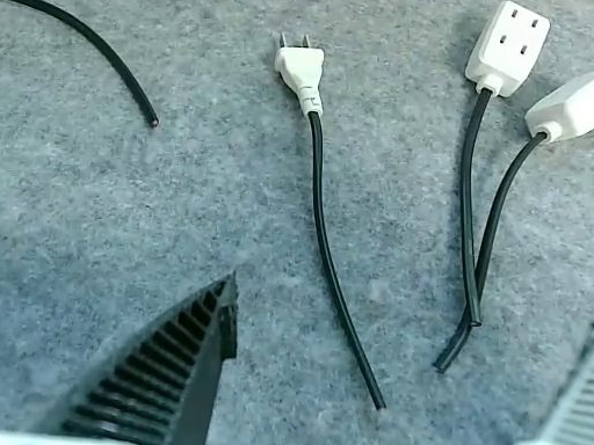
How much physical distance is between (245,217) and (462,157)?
3.92 inches

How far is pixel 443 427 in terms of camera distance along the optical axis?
19.0cm

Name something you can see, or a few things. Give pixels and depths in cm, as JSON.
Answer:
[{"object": "empty socket", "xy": [508, 42], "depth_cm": 25.1}]

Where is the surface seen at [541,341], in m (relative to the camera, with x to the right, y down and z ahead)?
(0.090, 0.044, 0.205)

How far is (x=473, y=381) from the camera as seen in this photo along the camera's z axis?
198mm

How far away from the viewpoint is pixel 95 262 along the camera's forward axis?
8.07 inches

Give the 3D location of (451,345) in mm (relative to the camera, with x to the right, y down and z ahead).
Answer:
(57, 45, 201)

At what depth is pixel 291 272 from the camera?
212 millimetres

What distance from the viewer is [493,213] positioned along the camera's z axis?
22.6cm

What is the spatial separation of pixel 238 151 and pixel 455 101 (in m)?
0.10

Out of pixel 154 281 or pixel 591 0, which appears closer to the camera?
pixel 154 281

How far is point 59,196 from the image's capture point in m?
0.21

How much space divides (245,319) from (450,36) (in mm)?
176

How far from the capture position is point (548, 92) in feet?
0.85

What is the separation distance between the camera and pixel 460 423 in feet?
0.62

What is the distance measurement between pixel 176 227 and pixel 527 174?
154 millimetres
